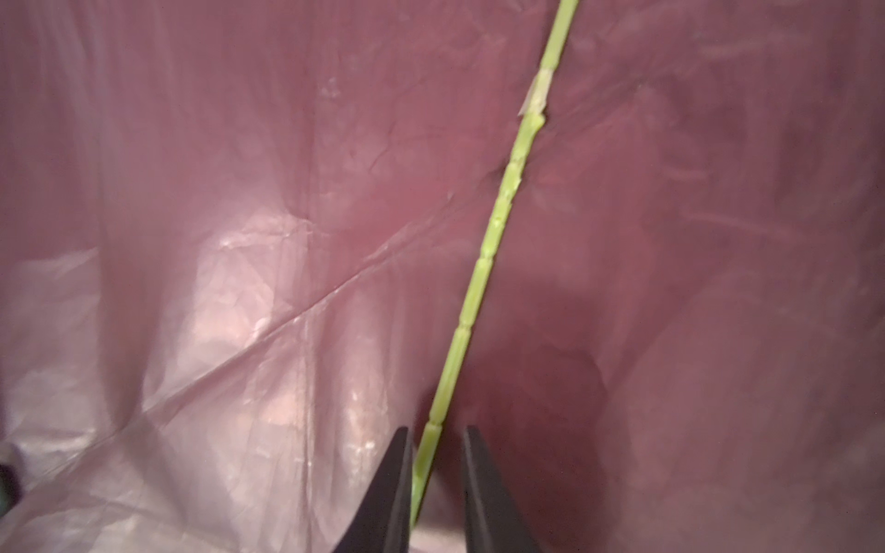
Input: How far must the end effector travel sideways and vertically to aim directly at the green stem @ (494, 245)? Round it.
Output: 1 inch to the right, 2 inches up
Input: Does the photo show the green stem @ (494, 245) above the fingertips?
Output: yes
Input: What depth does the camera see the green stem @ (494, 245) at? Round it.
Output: ~4 inches
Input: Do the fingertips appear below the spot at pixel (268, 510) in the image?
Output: no
